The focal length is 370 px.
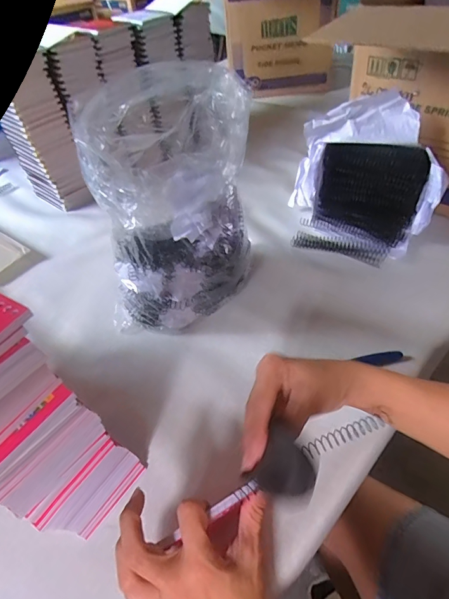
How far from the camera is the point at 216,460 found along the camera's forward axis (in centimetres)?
39.9

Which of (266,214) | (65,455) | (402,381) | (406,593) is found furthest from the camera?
(266,214)

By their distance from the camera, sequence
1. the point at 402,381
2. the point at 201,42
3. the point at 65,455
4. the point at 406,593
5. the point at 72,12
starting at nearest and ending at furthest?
1. the point at 65,455
2. the point at 402,381
3. the point at 406,593
4. the point at 201,42
5. the point at 72,12

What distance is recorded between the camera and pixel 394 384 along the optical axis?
331 millimetres

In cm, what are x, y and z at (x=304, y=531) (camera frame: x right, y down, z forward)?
(7.4, 21.4, 34.3)

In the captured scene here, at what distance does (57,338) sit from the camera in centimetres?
54.2

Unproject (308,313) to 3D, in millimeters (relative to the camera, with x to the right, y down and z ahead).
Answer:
(117, 19, 518)

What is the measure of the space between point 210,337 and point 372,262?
27.8cm

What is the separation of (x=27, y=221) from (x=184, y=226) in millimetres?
495

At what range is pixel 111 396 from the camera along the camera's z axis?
1.523ft

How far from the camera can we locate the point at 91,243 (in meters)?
0.680

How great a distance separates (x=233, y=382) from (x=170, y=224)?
0.208 metres

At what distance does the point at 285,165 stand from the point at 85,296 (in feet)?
1.649

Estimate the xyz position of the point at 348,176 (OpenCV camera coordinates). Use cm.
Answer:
(20.6, -20.4, 61.6)

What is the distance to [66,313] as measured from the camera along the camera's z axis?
580 mm

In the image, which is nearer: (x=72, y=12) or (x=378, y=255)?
(x=378, y=255)

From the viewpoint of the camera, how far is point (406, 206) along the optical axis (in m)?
0.592

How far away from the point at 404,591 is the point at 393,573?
2.1cm

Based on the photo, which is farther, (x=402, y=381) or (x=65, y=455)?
(x=402, y=381)

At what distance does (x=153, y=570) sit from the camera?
0.835 ft

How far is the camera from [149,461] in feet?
1.307

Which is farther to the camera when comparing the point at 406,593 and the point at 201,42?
the point at 201,42

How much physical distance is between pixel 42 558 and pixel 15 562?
0.083ft
